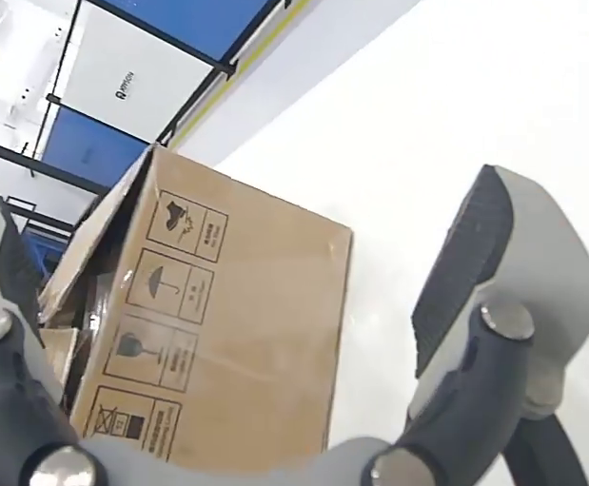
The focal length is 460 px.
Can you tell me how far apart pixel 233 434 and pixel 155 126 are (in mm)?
3865

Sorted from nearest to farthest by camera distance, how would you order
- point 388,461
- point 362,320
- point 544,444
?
point 388,461 → point 544,444 → point 362,320

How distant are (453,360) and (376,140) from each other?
1.029ft

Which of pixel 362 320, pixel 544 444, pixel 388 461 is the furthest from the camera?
pixel 362 320

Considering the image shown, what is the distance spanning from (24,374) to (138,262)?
0.196 meters

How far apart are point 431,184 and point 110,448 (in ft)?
0.906

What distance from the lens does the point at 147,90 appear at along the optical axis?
341.7 centimetres

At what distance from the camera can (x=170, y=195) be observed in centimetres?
28.0

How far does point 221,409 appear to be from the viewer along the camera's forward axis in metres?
0.283

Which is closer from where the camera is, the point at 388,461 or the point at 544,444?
the point at 388,461

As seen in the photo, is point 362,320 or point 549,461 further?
point 362,320

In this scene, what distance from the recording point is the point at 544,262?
0.275ft

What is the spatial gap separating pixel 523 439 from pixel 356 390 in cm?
24.1

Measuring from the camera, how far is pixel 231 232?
0.299 m

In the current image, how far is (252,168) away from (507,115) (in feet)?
1.176

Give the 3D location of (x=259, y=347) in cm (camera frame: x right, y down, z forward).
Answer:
(-2.3, 6.5, 30.0)

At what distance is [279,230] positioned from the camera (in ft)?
1.048

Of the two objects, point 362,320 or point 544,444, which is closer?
point 544,444

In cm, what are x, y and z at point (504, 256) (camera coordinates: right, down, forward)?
(3.6, 0.3, 8.4)

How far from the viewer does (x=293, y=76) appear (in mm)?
2289

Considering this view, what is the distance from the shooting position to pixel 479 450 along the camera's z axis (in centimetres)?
7.0

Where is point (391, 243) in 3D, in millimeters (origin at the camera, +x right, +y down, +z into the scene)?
(64, 3, 328)

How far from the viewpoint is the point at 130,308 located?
0.260 m
